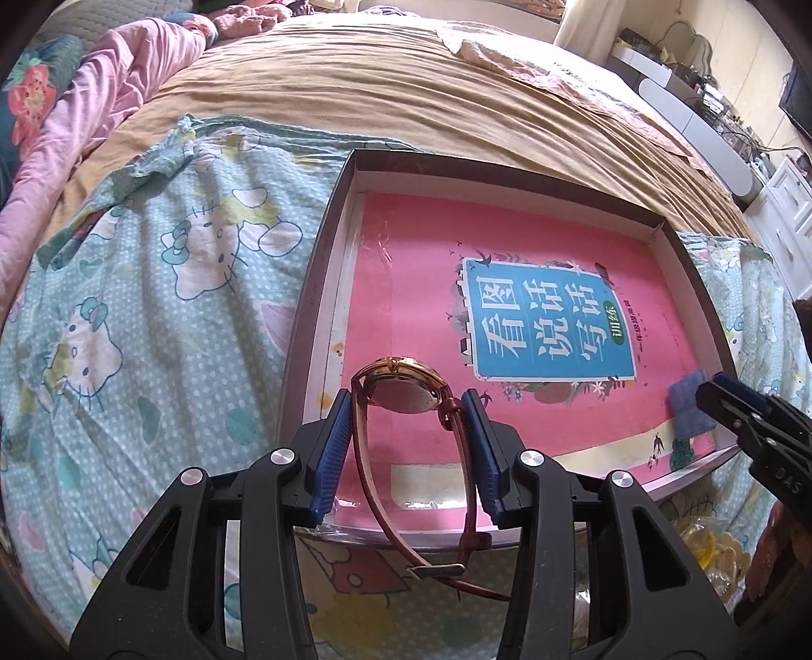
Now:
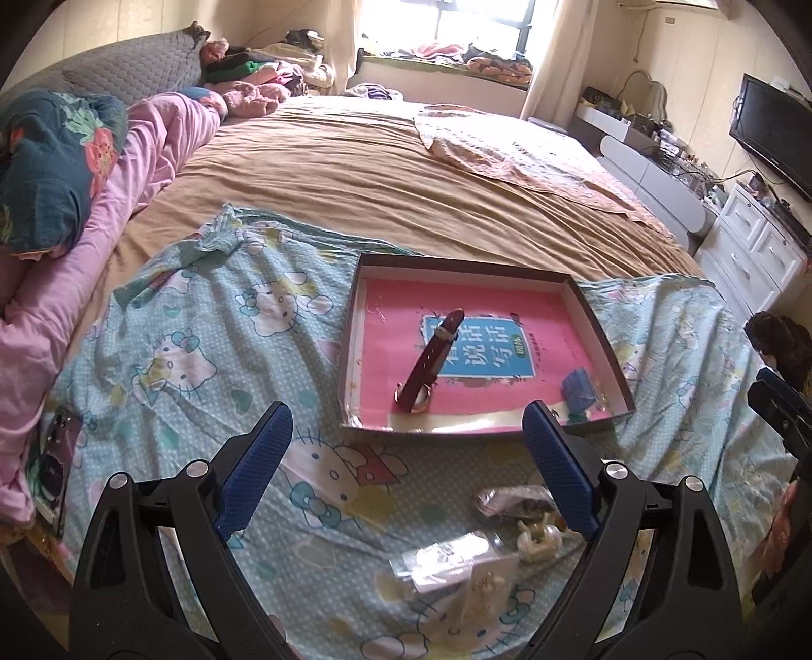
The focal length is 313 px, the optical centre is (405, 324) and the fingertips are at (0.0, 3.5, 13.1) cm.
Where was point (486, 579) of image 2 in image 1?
out of view
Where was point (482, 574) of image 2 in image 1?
out of view
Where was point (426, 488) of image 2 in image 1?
[454, 594]
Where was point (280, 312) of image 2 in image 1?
[215, 255]
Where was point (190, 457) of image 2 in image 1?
[94, 504]
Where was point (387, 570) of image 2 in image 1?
out of view
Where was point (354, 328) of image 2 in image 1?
[334, 279]
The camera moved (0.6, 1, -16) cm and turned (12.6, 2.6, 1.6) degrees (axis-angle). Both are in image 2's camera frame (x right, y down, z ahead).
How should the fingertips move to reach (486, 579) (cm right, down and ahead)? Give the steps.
Same point in image 1: out of view, so can't triangulate
Depth by eye ≈ 15.9 cm
Right of the camera ≈ 5.6 cm
Down from the camera ≈ 17.9 cm
Offset = (right, down, depth) − fingertips = (5.6, 17.9, 15.9) − (0.0, 3.5, 13.1) = (5.6, 14.4, 2.8) cm
Would the fingertips close on that exact spot? no
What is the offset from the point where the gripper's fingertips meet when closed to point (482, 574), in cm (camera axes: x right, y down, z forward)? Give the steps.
Same point in image 1: out of view, so can't triangulate
Depth by eye ≈ 16.1 cm
Right of the camera ≈ 5.4 cm
Down from the camera ≈ 17.5 cm
Offset = (right, down, depth) − fingertips = (5.4, 17.5, 16.1) − (0.0, 3.5, 13.1) = (5.4, 14.0, 3.0) cm
Would the fingertips close on that exact spot? no
